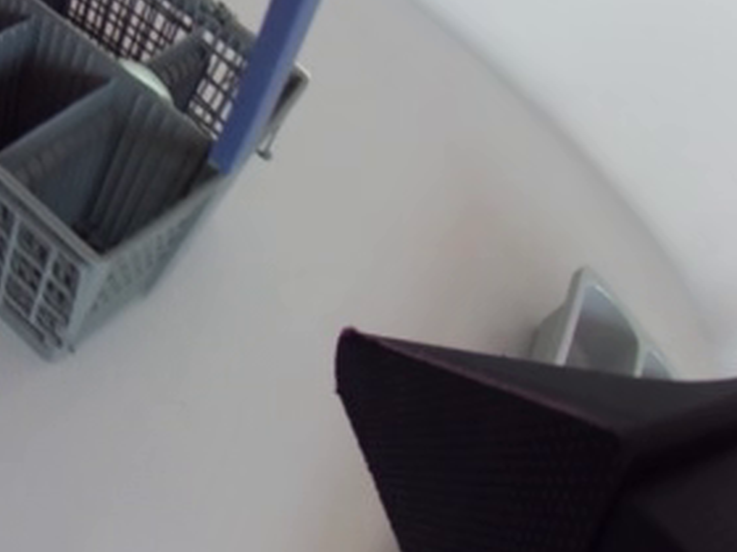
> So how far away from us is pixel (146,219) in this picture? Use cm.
It's 24.2 cm away.
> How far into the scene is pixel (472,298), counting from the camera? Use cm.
Its depth is about 44.9 cm.
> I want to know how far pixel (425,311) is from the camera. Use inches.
The depth is 16.3 in.
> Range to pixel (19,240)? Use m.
About 0.178 m.
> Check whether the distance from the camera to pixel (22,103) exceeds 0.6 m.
No.
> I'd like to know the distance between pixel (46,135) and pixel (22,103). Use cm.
I'd say 6.4 cm.
